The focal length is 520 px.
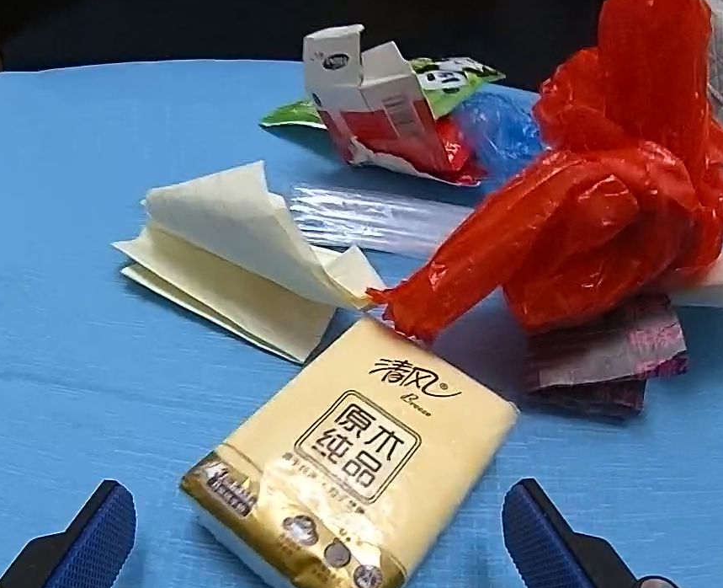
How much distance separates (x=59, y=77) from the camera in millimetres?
324

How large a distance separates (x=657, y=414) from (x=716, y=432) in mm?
31

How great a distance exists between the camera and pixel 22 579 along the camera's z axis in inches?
2.54

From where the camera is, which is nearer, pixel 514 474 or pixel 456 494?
pixel 456 494

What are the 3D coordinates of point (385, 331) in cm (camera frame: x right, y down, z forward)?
(0.7, 1.0, 14.2)

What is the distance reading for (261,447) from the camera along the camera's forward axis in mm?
112

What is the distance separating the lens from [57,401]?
0.465 feet

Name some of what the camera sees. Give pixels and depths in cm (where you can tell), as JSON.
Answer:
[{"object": "torn red-and-white carton", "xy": [380, 108], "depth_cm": 20.9}, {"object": "folded cream paper napkin", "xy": [220, 259], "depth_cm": 17.2}, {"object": "yellow plastic-wrapped tissue pack", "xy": [351, 470], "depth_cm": 11.1}, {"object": "crumpled red plastic bag", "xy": [616, 175], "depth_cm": 12.6}, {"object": "clear ribbed plastic sheet", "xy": [364, 217]}, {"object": "dark purple foil wrapper", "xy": [608, 360], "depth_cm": 15.0}]

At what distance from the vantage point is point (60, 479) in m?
0.124

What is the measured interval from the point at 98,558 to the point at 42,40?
1.412 ft

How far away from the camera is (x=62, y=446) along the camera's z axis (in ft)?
0.431

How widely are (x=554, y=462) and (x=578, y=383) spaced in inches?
1.01

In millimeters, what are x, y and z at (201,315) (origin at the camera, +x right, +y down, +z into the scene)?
(-54, 7, 170)

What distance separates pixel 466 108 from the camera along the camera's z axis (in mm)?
253

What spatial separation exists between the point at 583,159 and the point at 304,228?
113mm

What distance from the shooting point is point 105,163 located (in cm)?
23.9

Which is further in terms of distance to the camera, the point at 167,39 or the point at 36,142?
the point at 167,39

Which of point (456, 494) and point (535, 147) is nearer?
point (456, 494)
